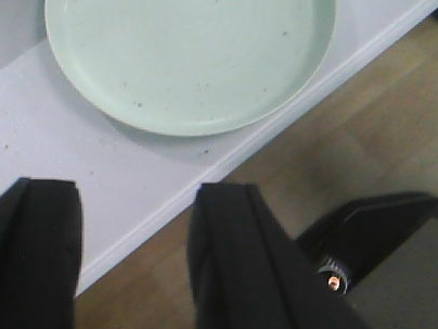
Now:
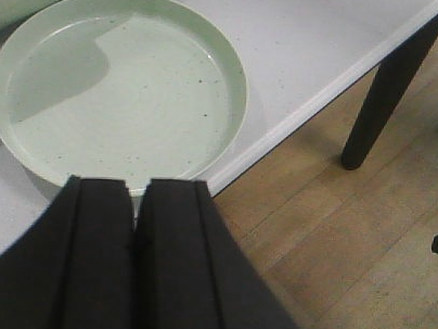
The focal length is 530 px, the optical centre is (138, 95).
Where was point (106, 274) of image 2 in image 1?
on the gripper
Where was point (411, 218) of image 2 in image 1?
out of view
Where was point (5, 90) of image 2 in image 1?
[65, 10]
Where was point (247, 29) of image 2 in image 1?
out of view
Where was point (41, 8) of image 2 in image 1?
out of view
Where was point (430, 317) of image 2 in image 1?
out of view
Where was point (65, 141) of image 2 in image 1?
[130, 68]
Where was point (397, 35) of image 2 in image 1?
out of view
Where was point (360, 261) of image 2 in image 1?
out of view
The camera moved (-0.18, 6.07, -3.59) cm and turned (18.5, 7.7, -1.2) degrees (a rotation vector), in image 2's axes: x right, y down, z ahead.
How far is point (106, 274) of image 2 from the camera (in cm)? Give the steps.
Same point in image 1: it moves with the camera, so can't triangulate
Estimated depth ≈ 8.3 cm
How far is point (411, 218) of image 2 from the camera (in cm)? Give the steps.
Same point in image 1: out of view, so can't triangulate
Estimated depth ≈ 118.1 cm
